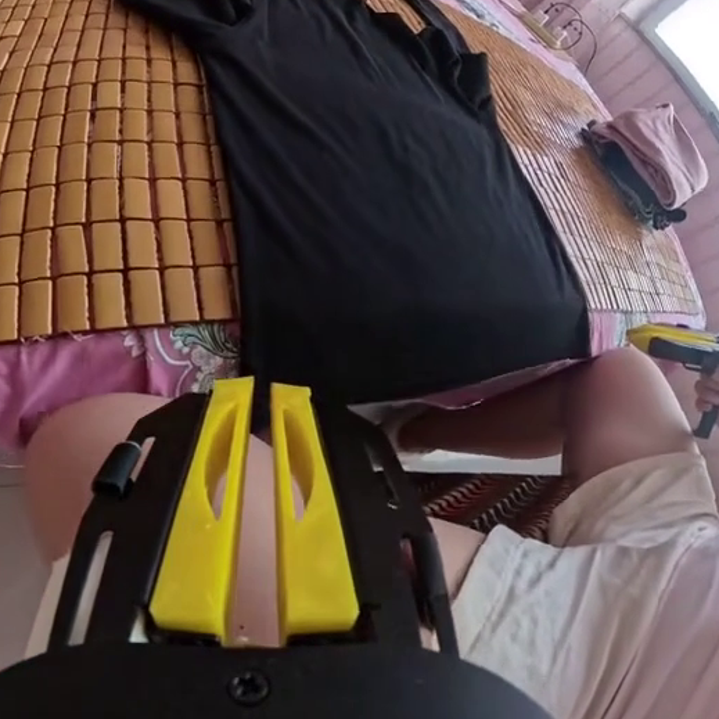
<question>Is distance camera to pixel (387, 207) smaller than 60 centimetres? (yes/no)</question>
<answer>yes</answer>
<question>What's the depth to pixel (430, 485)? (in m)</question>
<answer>roughly 0.662 metres</answer>
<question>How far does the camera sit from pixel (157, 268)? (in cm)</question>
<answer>roughly 26.6 centimetres</answer>
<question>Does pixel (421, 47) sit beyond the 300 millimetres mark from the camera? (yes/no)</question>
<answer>yes</answer>
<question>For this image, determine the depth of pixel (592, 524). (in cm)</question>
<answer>roughly 38.2 centimetres</answer>
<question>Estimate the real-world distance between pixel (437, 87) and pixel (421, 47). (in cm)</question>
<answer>roughly 10.7 centimetres</answer>
